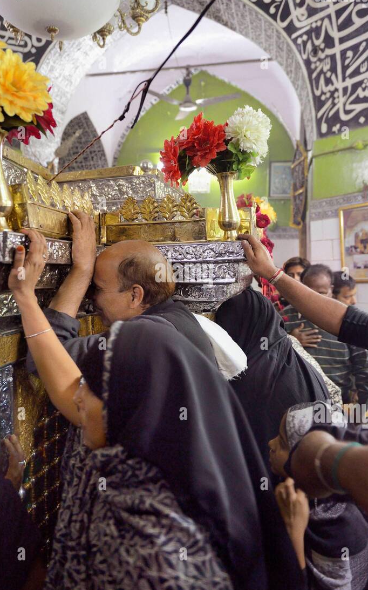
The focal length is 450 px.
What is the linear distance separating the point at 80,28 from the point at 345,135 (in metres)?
3.47

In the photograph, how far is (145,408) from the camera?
2.55 feet

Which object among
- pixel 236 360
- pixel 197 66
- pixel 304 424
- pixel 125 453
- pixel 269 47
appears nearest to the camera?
pixel 125 453

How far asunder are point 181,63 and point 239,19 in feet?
14.7

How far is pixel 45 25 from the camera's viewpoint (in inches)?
80.0

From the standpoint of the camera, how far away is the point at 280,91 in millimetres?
9320

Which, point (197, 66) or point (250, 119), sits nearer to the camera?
point (250, 119)

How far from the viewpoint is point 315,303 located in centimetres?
139

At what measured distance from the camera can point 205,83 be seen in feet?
33.0

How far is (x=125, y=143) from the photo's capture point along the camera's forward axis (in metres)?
10.2

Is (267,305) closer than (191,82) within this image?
Yes

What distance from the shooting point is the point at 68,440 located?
3.30 ft

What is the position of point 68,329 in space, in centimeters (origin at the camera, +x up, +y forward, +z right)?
(-9, 111, -29)

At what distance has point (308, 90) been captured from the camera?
505 cm

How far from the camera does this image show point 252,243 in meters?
1.53

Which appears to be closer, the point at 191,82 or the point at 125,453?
the point at 125,453

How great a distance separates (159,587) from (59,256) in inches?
29.7

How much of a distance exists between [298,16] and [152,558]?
17.9 ft

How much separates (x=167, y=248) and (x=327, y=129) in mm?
4191

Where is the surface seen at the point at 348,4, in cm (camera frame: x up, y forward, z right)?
(283, 437, 160)

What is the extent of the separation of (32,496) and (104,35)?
8.72 feet

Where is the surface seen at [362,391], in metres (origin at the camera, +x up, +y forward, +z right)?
(-0.59, 2.71, 1.09)

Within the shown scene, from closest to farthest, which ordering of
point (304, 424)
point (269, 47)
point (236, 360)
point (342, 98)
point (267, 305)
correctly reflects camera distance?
1. point (304, 424)
2. point (236, 360)
3. point (267, 305)
4. point (342, 98)
5. point (269, 47)
